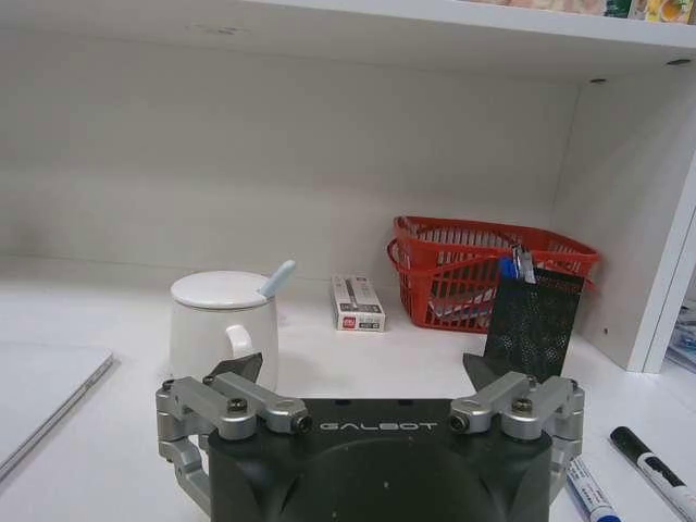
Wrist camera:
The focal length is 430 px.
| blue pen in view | Yes |
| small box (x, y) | (x=357, y=305) |
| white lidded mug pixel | (x=224, y=315) |
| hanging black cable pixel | Not in frame |
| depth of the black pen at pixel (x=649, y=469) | 30 cm |
